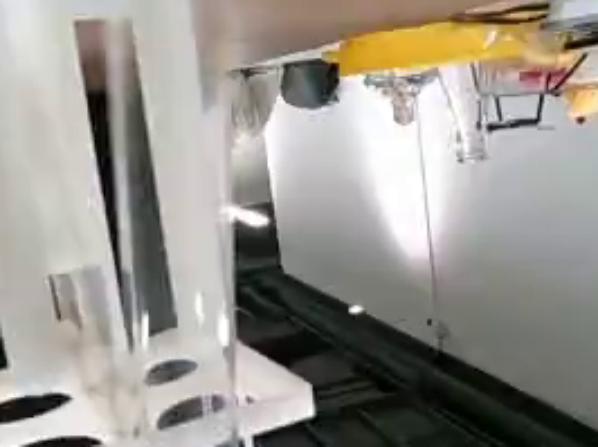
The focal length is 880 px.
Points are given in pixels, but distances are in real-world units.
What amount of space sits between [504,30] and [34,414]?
0.60 m

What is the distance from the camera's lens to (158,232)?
5.93 inches

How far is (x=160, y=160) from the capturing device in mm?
140

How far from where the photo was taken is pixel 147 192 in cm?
14.9

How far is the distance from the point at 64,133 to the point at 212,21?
0.123 feet

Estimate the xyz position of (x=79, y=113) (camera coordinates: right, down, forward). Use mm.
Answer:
(-40, -20, 162)

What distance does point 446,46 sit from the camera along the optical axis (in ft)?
2.37

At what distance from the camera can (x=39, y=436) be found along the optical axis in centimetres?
16.6

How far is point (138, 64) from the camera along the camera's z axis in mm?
141

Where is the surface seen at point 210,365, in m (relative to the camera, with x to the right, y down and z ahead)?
(-0.015, 0.025, 0.150)

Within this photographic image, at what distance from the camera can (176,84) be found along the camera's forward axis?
139mm

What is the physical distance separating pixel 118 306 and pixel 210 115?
44 mm

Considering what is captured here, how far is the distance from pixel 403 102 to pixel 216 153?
812 millimetres

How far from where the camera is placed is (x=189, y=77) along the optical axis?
0.458 ft

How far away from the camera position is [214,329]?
5.76 inches

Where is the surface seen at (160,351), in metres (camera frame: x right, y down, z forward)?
(-0.024, 0.023, 0.152)
